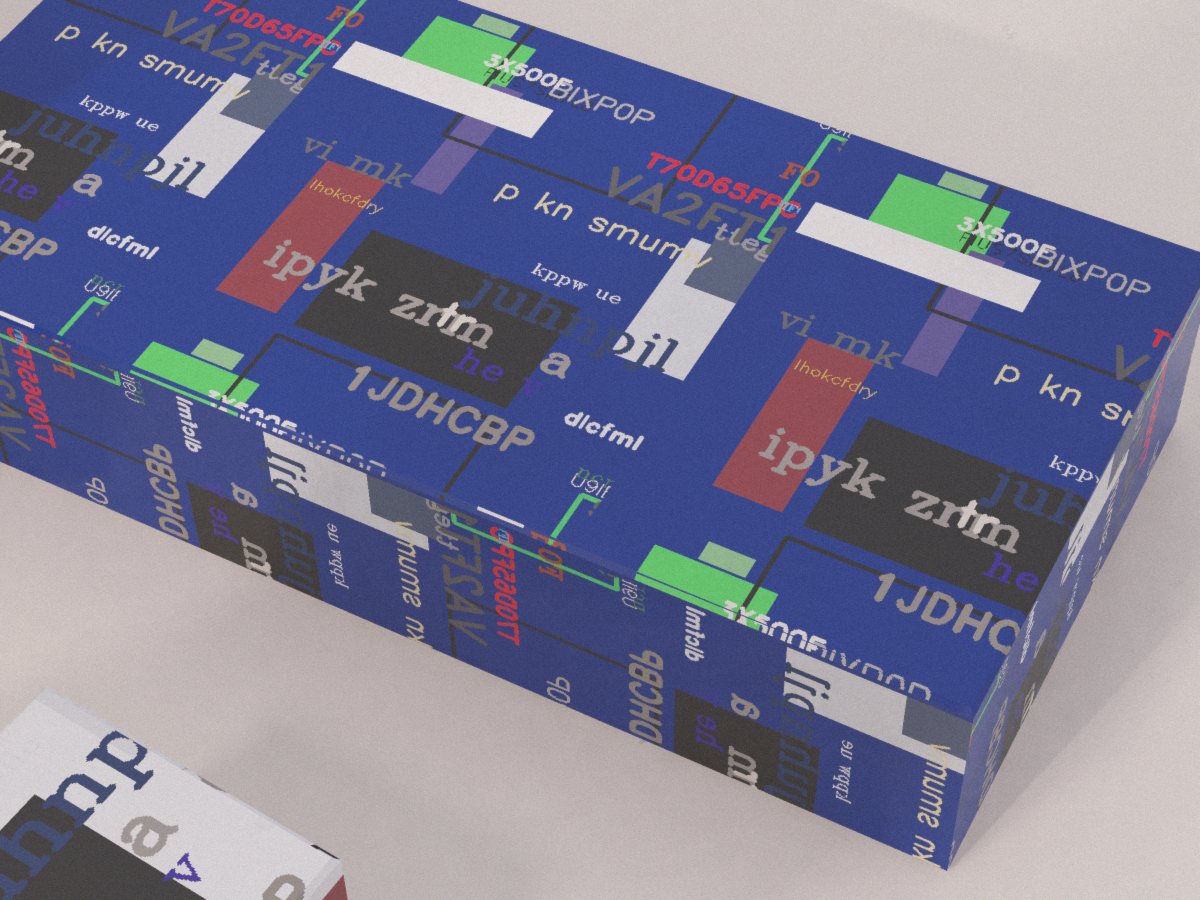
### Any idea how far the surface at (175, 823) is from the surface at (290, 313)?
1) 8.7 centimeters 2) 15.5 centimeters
1) 8.7 centimeters

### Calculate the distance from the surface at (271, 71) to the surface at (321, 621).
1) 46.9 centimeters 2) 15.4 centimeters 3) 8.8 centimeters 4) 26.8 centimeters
3) 8.8 centimeters

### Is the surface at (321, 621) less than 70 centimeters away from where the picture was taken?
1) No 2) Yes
2) Yes

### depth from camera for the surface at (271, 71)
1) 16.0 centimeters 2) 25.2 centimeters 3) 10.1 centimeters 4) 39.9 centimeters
4) 39.9 centimeters

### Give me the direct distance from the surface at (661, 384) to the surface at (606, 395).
0.8 centimeters

